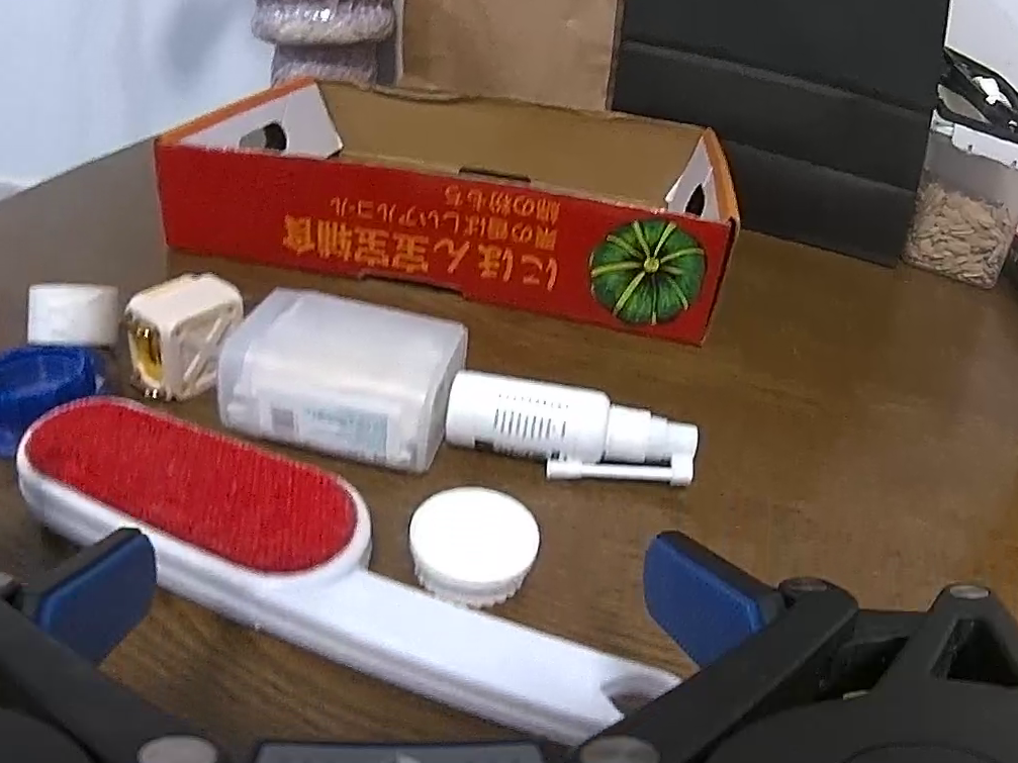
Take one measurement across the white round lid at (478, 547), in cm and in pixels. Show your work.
True size: about 4.0 cm
Edge pixels: (409, 547), (539, 547)
Apparent size = 539 - 409 = 130 px
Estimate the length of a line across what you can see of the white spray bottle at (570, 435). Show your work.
True size: about 3.4 cm
Edge pixels: (564, 476), (579, 388)
Apparent size = sqrt((579 - 564)^2 + (476 - 388)^2) = 89 px
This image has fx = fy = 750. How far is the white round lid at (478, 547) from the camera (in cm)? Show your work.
Distance from the camera = focal length * true size / apparent size = 750 * 4.0 / 130 = 23.1 cm
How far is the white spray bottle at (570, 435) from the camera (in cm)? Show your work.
Distance from the camera = focal length * true size / apparent size = 750 * 3.4 / 89 = 28.7 cm
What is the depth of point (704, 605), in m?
0.107
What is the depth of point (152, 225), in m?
0.486
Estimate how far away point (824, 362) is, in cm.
36.7
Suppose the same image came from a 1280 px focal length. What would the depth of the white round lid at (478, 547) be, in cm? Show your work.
Distance from the camera = focal length * true size / apparent size = 1280 * 4.0 / 130 = 39.4 cm
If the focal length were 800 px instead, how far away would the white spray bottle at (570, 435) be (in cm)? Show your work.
Distance from the camera = focal length * true size / apparent size = 800 * 3.4 / 89 = 30.6 cm
